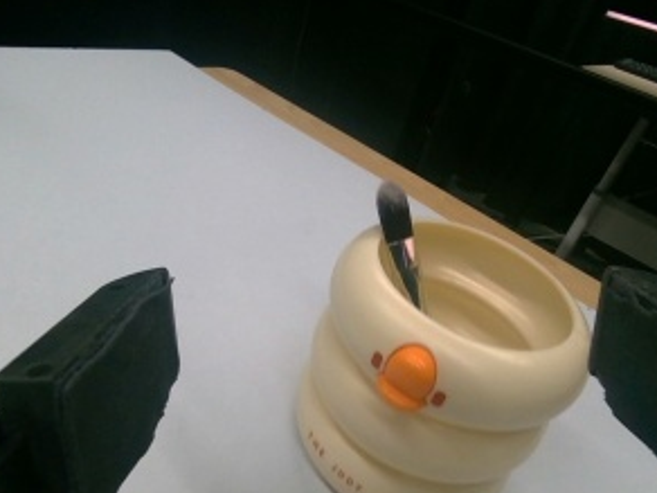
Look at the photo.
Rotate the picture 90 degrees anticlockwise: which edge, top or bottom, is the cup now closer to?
Top.

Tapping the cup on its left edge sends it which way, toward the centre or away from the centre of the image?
Away from the centre.

